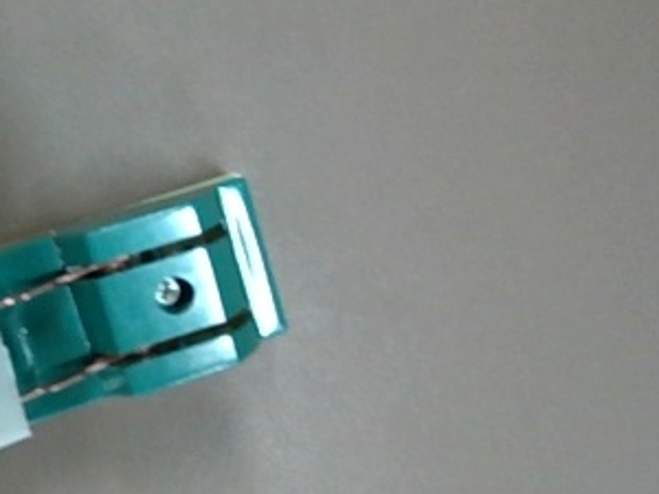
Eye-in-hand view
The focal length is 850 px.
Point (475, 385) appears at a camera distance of 27.5 cm.
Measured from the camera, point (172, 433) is 24.4 cm away.
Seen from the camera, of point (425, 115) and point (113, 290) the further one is point (425, 115).
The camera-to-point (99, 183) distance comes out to 23.3 cm.
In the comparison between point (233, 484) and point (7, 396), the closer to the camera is point (7, 396).
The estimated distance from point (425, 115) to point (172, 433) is 12.2 cm.
